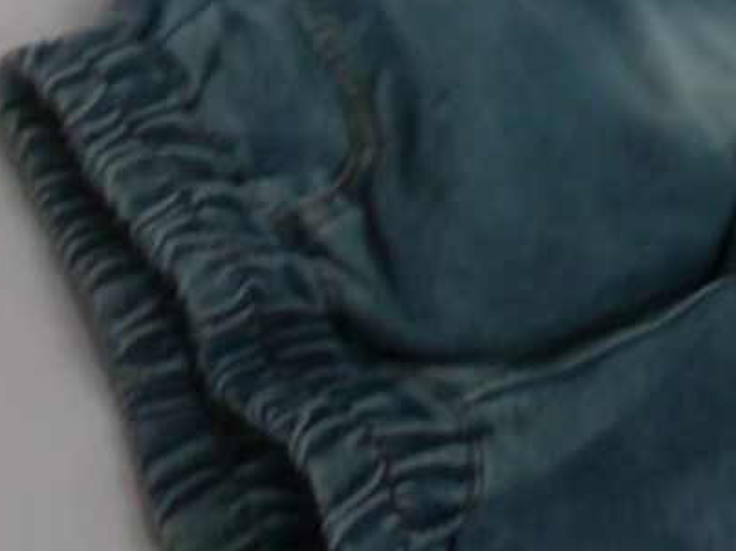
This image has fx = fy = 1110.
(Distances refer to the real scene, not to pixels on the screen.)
(1) How much is the distance from the spot at pixel x=401, y=343 to the spot at pixel x=681, y=302?
Solution: approx. 0.110 meters
(2) please estimate depth for the spot at pixel x=577, y=200
Solution: approx. 0.375 meters
(3) Report the depth value at the spot at pixel x=550, y=68.
Solution: approx. 0.415 meters
(4) Which object lies further away from the lens, the spot at pixel x=97, y=537 or the spot at pixel x=502, y=337?
Solution: the spot at pixel x=502, y=337
(5) Figure out whether the spot at pixel x=735, y=321 or the spot at pixel x=401, y=343 is nearer the camera.
Solution: the spot at pixel x=401, y=343
(6) Would the spot at pixel x=681, y=302 be more than 0.21 meters from the camera in this shot? True or false?
Solution: true
